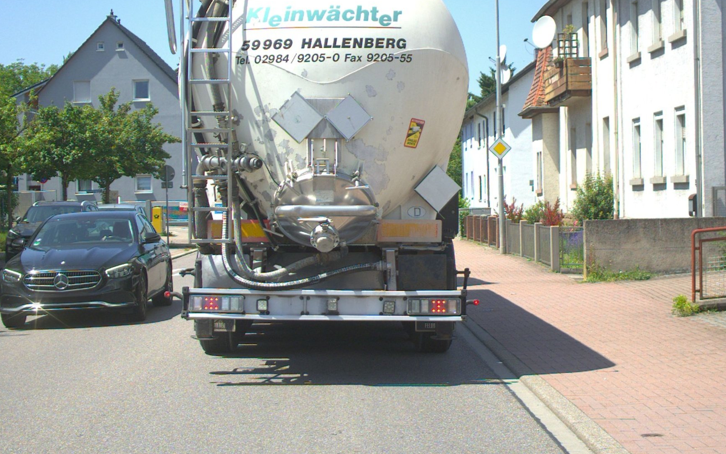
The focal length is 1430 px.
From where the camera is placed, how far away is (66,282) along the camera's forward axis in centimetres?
1840

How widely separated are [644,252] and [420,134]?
13147 mm

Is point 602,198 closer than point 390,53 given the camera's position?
No

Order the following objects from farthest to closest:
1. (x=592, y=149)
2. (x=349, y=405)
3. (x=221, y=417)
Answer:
1. (x=592, y=149)
2. (x=349, y=405)
3. (x=221, y=417)

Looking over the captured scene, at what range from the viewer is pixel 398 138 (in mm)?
11644

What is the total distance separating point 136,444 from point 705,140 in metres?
21.8

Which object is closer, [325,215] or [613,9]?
[325,215]

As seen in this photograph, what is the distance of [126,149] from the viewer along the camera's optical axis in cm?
4435

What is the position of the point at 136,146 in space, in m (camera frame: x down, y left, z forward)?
(-2.84, 7.99, 50.30)

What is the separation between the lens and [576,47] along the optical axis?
138 feet

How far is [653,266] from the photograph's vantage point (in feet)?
79.0

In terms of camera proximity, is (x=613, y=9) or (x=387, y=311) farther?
(x=613, y=9)

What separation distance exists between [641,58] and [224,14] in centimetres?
2449

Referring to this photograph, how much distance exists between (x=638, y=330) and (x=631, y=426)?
6434mm

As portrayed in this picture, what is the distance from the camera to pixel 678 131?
31074 millimetres

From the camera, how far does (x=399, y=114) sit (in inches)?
456

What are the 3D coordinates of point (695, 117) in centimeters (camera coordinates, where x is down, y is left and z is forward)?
(-230, -701, 3017)

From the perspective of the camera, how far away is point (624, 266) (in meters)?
24.1

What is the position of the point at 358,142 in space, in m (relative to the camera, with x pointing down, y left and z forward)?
(-0.67, 0.04, 11.43)

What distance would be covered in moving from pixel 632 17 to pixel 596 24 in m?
5.42

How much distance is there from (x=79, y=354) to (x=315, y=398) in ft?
14.3

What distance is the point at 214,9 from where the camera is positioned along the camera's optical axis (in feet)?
38.6

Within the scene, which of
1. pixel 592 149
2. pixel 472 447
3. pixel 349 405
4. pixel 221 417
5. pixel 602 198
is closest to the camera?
pixel 472 447
